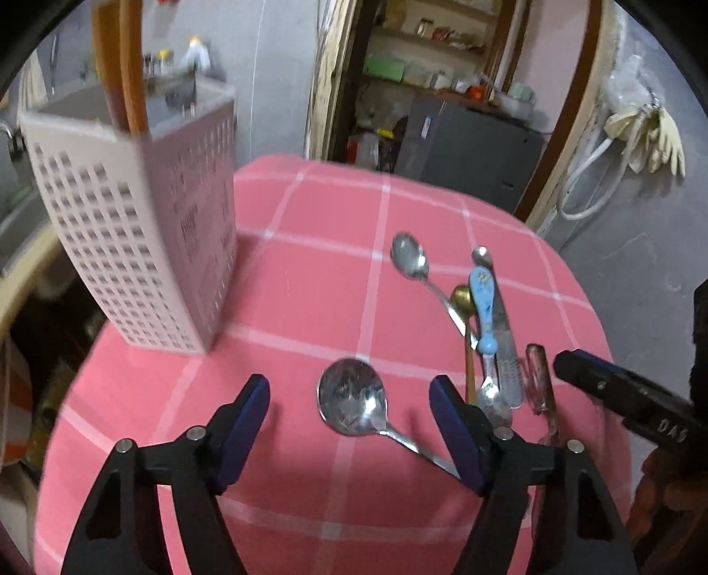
Need to know the nearer one: the surface at [458, 366] or the big spoon @ [354, 403]. big spoon @ [354, 403]
What's the 3D distance the surface at [187, 413] to the basket @ [133, 248]? Give it in centimetres. 9.5
depth from camera for the basket @ [133, 248]
Give it in centimetres. 8.6
